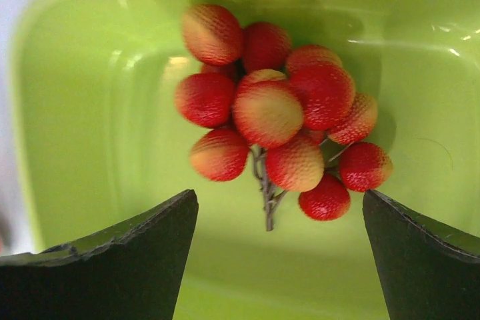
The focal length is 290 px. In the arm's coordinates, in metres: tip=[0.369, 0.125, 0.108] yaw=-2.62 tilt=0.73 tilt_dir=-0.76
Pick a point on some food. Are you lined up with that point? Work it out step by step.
Food: at (269, 113)
Going straight down, the gripper lands at: (289, 182)
Offset right in the picture: about -0.005 m
Offset up in the picture: about 0.042 m
Picture right, in the arm's axes = (cos(yaw), sin(yaw)) = (cos(-2.62), sin(-2.62)) = (-0.867, -0.498)
Picture up, in the arm's axes = (-sin(yaw), cos(yaw)) = (0.498, -0.867)
Move = offset right * picture right + offset up * picture up = -0.005 * (-0.867, -0.498) + 0.042 * (0.498, -0.867) = (0.025, -0.034) m
Goal = tip + move = (0.369, 0.125) + (0.025, -0.034) = (0.394, 0.091) m
Length of the move = sqrt(0.025^2 + (-0.034)^2) = 0.042 m
Lined up (within 0.02 m)? 0.042 >= 0.02, so no
